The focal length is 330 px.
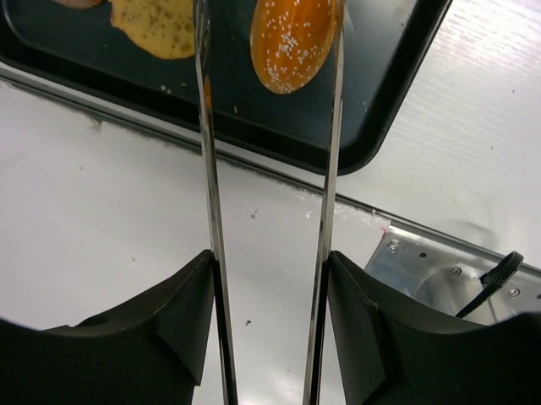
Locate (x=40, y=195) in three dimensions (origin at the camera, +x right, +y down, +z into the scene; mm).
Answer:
(-253, -12, 352)

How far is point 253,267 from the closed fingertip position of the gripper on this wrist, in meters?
0.207

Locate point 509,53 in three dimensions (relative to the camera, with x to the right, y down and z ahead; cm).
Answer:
(16.1, -10.6, 22.8)

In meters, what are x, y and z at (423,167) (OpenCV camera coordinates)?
(0.123, -0.033, 0.276)

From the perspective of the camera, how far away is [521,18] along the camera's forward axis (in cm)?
21.7

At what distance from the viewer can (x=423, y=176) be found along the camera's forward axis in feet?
0.917

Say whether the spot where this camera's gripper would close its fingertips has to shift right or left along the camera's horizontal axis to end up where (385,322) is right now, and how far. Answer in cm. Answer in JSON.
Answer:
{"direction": "right", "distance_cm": 2.6}

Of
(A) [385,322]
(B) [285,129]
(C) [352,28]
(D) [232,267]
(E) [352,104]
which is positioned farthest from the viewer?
(D) [232,267]

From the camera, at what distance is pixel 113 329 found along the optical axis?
62mm

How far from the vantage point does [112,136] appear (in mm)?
304

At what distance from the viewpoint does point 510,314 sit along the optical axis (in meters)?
0.278

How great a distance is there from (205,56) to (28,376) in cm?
26.1

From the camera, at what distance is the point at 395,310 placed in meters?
0.079

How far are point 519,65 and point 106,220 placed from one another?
1.277ft

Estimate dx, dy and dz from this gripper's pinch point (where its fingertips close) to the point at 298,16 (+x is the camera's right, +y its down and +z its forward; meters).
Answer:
(0.016, -0.136, 0.050)

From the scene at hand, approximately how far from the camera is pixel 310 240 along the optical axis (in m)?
0.324

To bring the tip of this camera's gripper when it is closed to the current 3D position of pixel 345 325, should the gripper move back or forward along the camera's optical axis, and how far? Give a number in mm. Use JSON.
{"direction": "back", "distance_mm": 39}

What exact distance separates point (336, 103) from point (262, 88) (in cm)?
6.1

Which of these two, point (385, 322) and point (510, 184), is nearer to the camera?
point (385, 322)

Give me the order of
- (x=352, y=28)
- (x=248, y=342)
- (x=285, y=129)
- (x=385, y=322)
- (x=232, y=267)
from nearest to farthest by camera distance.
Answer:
(x=385, y=322)
(x=352, y=28)
(x=285, y=129)
(x=232, y=267)
(x=248, y=342)

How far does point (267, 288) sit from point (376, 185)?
16.1cm

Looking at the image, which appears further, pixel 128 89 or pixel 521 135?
pixel 128 89

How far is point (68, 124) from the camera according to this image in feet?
1.002

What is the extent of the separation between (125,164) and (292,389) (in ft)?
1.166

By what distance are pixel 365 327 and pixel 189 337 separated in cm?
5.2

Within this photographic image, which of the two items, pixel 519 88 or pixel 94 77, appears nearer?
pixel 519 88

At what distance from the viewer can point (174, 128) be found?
29.3 centimetres
